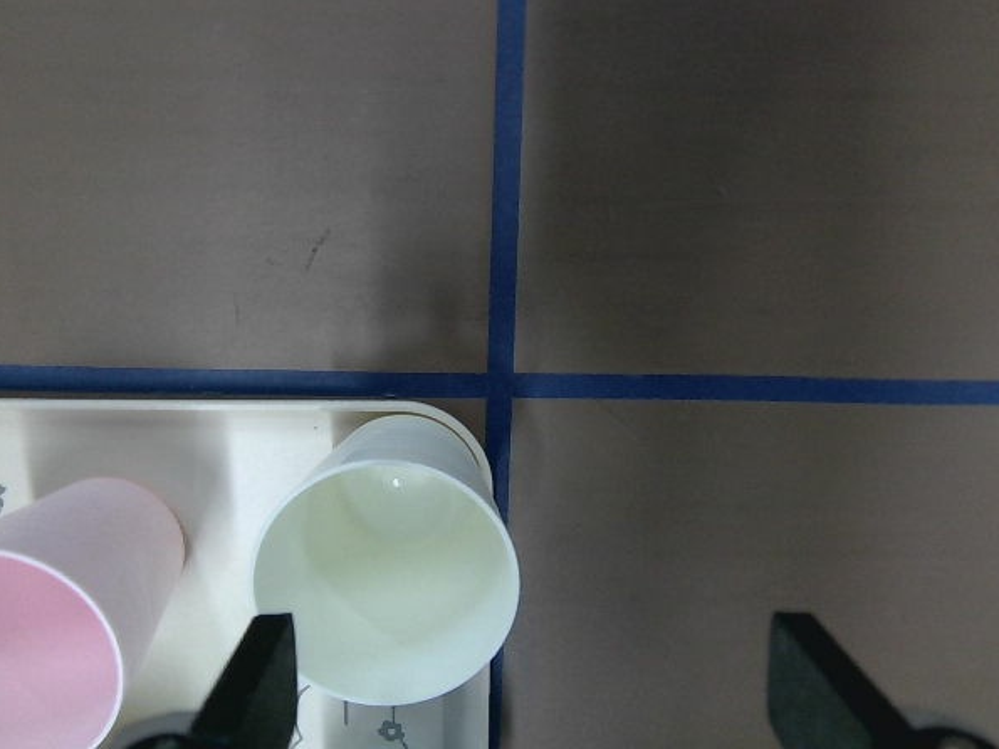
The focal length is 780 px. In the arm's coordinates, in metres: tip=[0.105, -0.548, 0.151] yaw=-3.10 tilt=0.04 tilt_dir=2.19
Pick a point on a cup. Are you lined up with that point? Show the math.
Cup: at (387, 556)
Going straight down, the gripper lands at: (506, 443)
Error right in the picture ≈ -0.047 m
Error up in the picture ≈ -0.043 m
Picture right, in the arm's axes = (cos(yaw), sin(yaw)) = (cos(-3.10), sin(-3.10)) = (-0.999, -0.042)
Picture up, in the arm's axes = (-sin(yaw), cos(yaw)) = (0.042, -0.999)
Move = error right · picture right + error up · picture up = -0.047 · (-0.999, -0.042) + (-0.043) · (0.042, -0.999) = (0.045, 0.045) m
New position = tip + move = (0.105, -0.548) + (0.045, 0.045) = (0.150, -0.503) m
Distance to move = √(0.045² + 0.045²) = 0.064 m
Lined up (within 0.02 m)? 0.064 ≥ 0.02, so no
